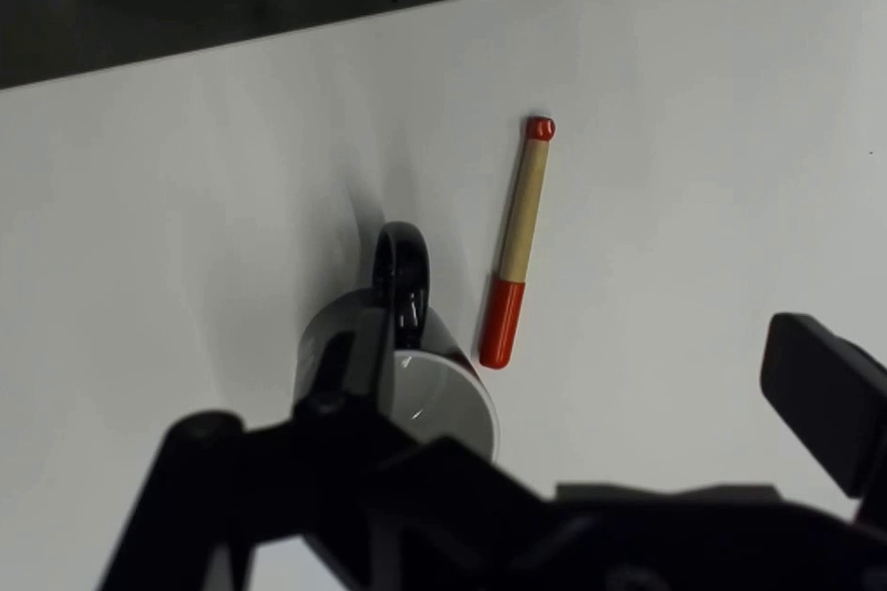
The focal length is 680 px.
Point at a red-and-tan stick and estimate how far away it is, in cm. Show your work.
Pixel: (505, 298)
Endpoints: (491, 367), (541, 117)
Apparent size = sqrt((541 - 491)^2 + (367 - 117)^2) = 255 px
True size: about 13.8 cm
Depth = focal length * true size / apparent size = 680 * 13.8 / 255 = 36.8 cm
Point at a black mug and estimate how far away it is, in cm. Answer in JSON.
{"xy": [438, 405], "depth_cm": 31.7}
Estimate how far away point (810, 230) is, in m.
0.404
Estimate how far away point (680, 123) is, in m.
0.384
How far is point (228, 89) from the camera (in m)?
0.342
